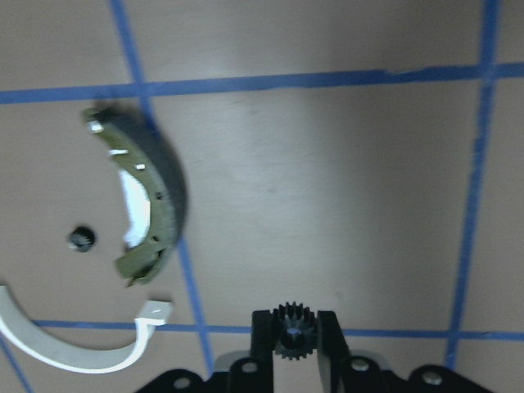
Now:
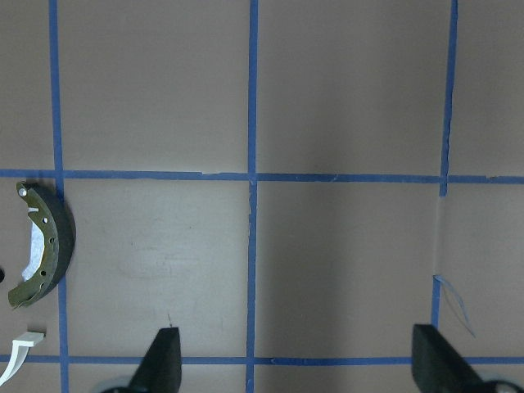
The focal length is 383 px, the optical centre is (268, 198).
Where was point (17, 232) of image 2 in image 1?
[104, 182]
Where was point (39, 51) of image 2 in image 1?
out of view
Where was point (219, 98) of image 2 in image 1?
out of view
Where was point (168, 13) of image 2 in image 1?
out of view
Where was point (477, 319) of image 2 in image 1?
out of view
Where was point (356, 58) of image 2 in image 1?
out of view
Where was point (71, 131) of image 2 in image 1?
[144, 8]
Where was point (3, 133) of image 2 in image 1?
[38, 29]
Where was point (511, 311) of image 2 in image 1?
out of view
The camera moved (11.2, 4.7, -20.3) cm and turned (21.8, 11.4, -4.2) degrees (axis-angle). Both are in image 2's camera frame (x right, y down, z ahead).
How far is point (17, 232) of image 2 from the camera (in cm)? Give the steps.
In image 1: (104, 182)
Lens distortion: small
Corrected for the turn = (104, 182) rotated by (-21.8, -11.4, 4.2) degrees = (-14, 323)
Disparity in y = 323 − 232 = 91 px
Pixels from centre = 323 − 198 = 125 px
Depth = (focal length × move down − pixels from centre × move ahead) / disparity = (383 × 4.7 − 125 × (-20.3)) / 91 = (1800.1 − (-2537.5)) / 91 = 4337.6 / 91 = 47.7 cm
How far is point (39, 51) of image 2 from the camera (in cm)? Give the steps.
In image 1: out of view, so can't triangulate
Depth ≈ 44.7 cm
